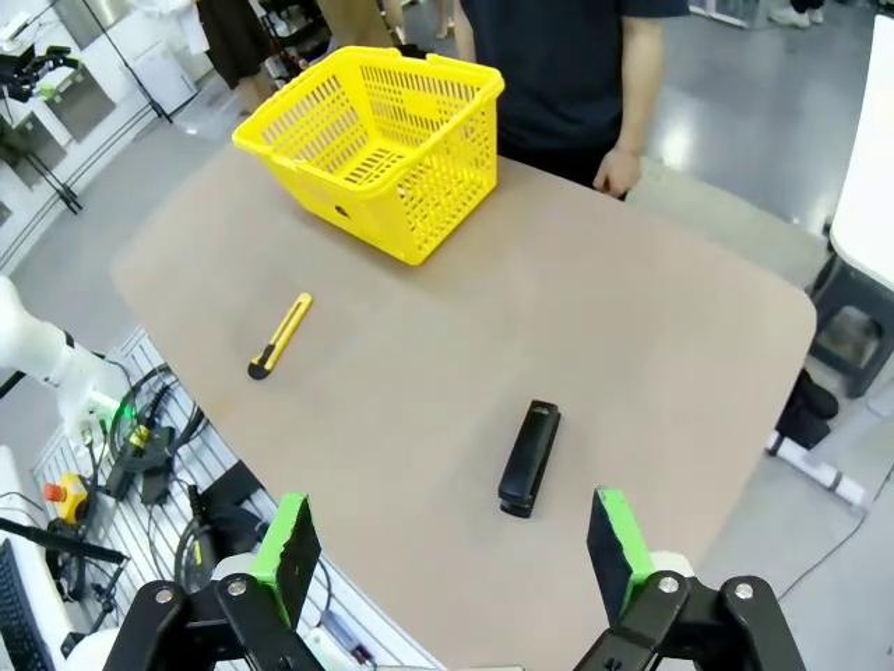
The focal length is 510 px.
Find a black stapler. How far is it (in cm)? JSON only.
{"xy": [530, 456], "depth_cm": 48.7}
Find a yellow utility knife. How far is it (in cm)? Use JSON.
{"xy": [281, 337], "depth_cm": 68.8}
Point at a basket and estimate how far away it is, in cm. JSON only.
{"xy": [435, 196], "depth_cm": 62.4}
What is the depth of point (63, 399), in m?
0.81
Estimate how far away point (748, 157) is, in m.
1.80
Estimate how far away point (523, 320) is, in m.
0.61
